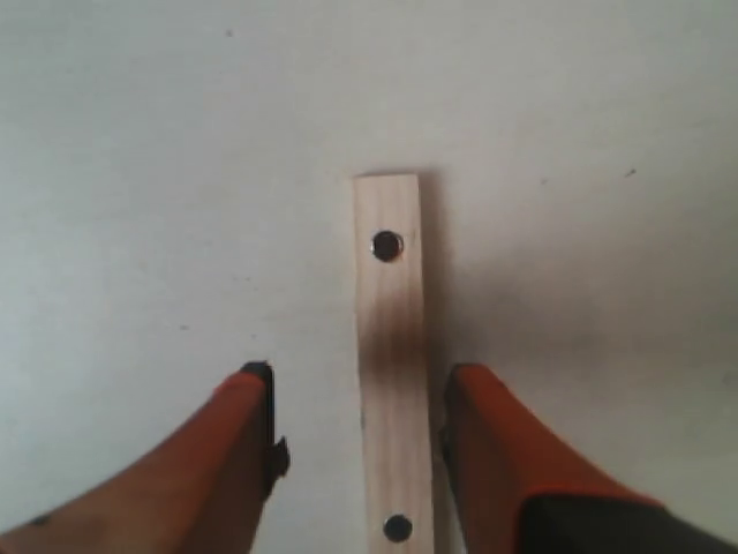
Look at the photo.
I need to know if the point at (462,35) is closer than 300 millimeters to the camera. Yes.
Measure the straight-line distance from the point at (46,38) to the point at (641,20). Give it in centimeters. 14.3 centimeters.
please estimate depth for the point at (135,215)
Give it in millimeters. 143 millimeters.
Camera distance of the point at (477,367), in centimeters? 11.4 centimeters.
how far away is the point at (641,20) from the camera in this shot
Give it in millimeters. 134 millimeters.
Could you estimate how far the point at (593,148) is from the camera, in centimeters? 13.6 centimeters.
